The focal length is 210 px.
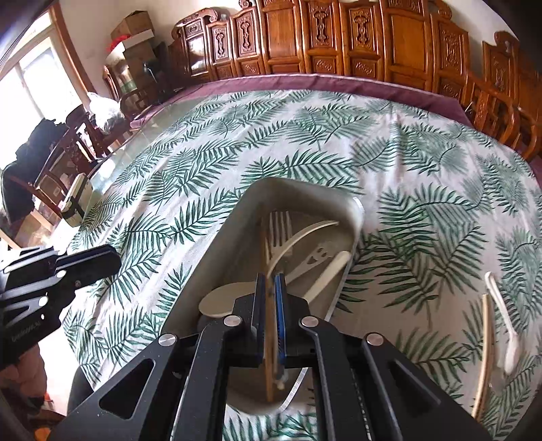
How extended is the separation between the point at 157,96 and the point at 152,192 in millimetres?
1480

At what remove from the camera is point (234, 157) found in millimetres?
351

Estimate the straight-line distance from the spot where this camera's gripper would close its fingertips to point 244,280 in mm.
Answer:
96

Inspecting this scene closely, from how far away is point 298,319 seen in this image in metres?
0.08

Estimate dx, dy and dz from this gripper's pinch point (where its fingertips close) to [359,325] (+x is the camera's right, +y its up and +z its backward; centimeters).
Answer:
(8.4, -5.5, -4.0)

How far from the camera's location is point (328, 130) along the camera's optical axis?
346 millimetres

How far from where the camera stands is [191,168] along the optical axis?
363 millimetres

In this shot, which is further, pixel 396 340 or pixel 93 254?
pixel 396 340

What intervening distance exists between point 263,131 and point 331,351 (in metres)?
0.40

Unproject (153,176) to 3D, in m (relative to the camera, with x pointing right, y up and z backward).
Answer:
(-0.242, 0.108, -0.376)

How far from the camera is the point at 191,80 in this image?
128.0 cm

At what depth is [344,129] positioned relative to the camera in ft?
1.11

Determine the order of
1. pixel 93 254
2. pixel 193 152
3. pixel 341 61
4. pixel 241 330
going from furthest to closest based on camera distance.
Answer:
pixel 341 61 → pixel 193 152 → pixel 93 254 → pixel 241 330

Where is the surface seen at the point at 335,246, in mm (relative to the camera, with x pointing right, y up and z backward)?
(68, -18, -211)

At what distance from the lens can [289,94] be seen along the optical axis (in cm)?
47.8

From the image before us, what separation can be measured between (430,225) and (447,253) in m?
0.04

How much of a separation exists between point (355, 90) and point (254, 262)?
86.7cm

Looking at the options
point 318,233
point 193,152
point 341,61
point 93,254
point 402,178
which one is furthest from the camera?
point 341,61

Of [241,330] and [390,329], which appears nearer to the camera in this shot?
[241,330]

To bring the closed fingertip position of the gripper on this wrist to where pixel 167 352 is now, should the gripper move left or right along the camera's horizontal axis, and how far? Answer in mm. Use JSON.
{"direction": "left", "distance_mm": 38}

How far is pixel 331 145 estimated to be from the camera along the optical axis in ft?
1.04

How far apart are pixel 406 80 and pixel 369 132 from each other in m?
0.84

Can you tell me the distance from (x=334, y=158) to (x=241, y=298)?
27.0cm

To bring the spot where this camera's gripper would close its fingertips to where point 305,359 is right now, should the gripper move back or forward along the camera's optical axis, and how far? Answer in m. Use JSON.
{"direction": "back", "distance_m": 0.062}

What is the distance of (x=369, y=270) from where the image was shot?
0.646 ft

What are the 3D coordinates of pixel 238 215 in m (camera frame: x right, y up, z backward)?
(-0.032, 0.014, -0.215)
